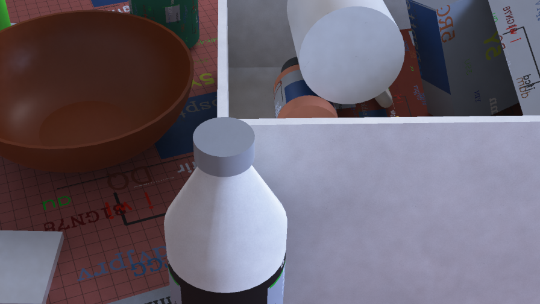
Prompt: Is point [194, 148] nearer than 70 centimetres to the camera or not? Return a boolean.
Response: true

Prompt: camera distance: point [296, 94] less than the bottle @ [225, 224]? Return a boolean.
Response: false

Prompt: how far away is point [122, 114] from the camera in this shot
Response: ~68.1 centimetres

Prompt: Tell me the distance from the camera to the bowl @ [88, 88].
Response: ~70.3 centimetres

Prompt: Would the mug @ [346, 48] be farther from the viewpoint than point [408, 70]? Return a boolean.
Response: false

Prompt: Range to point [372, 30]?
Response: ~50.7 centimetres

